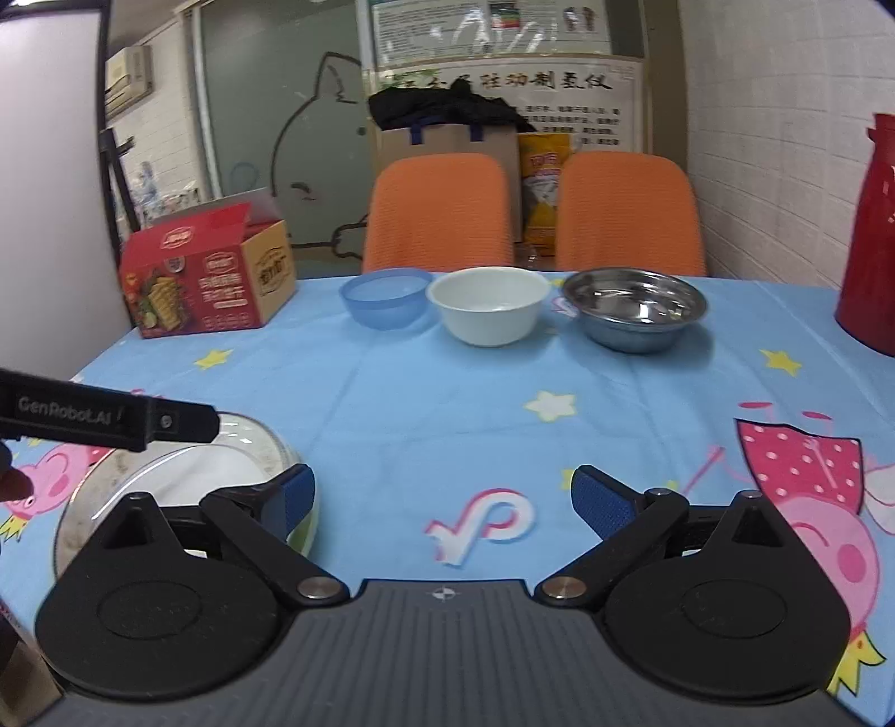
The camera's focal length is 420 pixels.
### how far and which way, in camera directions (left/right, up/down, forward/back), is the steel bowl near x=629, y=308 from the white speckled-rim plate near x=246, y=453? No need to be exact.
Right by 31 cm / up by 11 cm / forward by 15 cm

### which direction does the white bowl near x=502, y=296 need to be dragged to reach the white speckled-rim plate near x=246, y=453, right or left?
Left

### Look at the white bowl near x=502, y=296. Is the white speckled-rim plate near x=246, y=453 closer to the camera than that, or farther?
Closer

